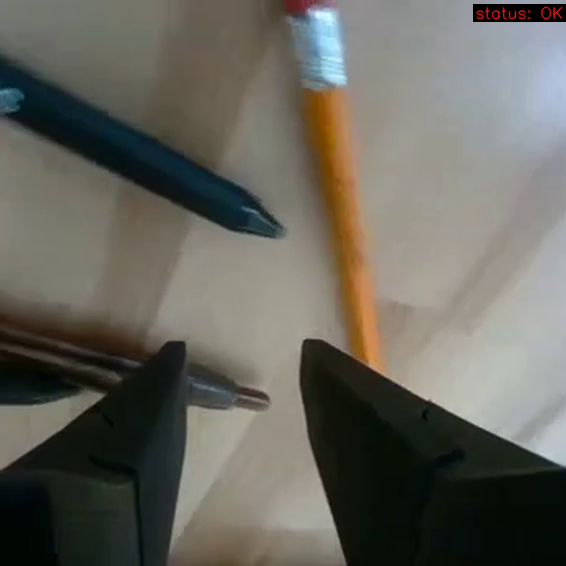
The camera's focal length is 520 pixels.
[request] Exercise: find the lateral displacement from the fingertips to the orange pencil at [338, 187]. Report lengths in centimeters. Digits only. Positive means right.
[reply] 2.0
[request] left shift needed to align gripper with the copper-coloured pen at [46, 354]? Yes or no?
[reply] yes
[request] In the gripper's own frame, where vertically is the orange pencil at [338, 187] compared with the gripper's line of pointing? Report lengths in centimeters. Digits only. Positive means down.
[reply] -3.5
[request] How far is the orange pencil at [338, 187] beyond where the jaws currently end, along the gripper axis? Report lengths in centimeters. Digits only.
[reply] 2.3
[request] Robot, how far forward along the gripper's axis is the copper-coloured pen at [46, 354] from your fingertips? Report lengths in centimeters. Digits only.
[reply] 1.4
